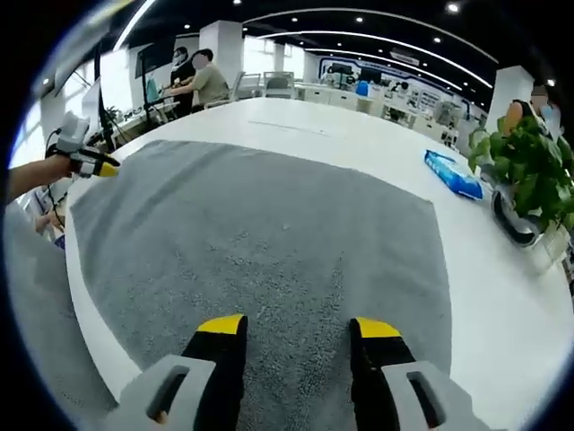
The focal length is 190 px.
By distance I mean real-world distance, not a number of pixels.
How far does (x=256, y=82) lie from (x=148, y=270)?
9.976ft

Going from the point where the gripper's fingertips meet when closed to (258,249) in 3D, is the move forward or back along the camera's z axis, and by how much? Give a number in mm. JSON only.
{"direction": "forward", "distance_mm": 37}

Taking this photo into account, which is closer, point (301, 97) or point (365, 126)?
point (365, 126)

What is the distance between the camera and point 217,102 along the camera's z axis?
1.504 meters

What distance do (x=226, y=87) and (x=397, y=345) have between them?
7.473 ft

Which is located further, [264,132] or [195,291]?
[264,132]

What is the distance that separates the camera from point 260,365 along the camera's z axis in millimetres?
98

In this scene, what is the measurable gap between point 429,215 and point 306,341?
236mm

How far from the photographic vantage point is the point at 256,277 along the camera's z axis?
5.69 inches

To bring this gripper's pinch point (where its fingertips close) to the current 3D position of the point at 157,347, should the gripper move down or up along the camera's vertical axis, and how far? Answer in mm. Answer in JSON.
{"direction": "down", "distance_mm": 31}

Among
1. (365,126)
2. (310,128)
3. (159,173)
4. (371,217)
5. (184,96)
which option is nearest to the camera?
(371,217)

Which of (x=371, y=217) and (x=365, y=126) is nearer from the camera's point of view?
(x=371, y=217)

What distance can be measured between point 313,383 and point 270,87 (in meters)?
3.015

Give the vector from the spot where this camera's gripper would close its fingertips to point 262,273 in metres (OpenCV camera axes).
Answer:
(-0.037, -0.020, 0.020)

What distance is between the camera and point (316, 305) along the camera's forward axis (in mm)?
131

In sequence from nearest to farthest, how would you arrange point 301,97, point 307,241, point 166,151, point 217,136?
point 307,241 < point 166,151 < point 217,136 < point 301,97

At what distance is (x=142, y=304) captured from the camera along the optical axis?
0.366ft

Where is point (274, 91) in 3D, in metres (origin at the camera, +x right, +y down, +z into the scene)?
(-0.278, -1.971, 2.169)

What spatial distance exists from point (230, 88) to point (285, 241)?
7.145 feet

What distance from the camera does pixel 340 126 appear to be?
0.508 meters

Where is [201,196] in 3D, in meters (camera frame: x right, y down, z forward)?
(-0.116, -0.042, 0.214)

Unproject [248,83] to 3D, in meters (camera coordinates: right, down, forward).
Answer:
(-0.667, -2.147, 2.111)

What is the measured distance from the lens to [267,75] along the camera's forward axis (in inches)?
81.40

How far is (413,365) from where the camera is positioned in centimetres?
5.1

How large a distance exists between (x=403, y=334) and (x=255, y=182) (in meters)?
0.235

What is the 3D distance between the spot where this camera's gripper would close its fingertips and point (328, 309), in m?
0.015

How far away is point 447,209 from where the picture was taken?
0.797ft
